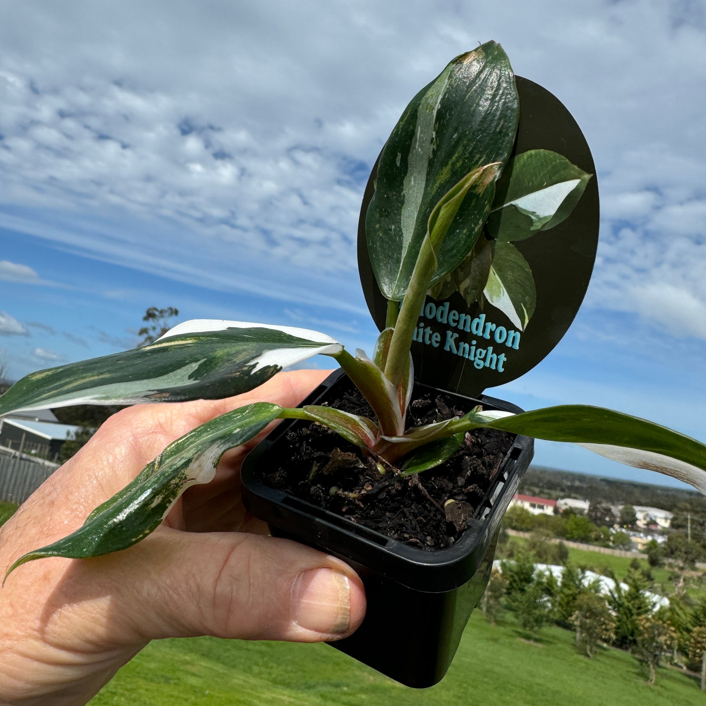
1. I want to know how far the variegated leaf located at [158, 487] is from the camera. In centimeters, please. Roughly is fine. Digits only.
18
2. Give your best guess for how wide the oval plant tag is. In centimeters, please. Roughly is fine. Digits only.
8
